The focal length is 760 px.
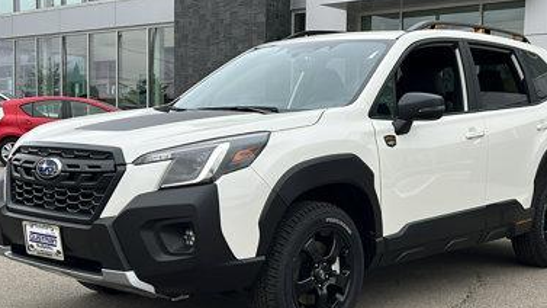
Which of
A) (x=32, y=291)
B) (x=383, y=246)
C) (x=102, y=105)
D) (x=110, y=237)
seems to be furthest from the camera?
(x=102, y=105)

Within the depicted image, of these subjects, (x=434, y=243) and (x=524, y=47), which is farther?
(x=524, y=47)

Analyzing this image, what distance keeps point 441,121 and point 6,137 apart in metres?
11.9

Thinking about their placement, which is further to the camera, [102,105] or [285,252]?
[102,105]

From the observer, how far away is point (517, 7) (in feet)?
44.7

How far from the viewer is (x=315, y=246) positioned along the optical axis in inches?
161

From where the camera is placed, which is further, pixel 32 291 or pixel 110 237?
pixel 32 291

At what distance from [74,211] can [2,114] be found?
1211 cm

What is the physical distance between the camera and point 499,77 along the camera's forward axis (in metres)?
5.56

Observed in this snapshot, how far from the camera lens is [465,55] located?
524 cm

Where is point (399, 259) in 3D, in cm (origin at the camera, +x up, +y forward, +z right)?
(-64, 457, 77)

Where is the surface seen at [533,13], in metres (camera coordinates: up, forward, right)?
(2.47, 13.24, 4.57)

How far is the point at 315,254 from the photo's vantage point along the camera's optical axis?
13.4ft

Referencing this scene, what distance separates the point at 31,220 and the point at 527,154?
3495 mm

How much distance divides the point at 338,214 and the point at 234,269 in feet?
2.48

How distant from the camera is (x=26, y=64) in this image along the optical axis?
87.3 ft

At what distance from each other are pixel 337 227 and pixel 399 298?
121 centimetres

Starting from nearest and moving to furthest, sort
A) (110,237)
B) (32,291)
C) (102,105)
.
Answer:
(110,237) → (32,291) → (102,105)

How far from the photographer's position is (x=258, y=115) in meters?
4.24

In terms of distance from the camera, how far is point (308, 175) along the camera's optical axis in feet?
12.9

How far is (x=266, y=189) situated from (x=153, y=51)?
1832 centimetres

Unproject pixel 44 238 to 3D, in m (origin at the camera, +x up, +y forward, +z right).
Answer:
(-0.43, 3.92, -1.16)

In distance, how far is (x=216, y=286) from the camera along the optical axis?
3666 mm
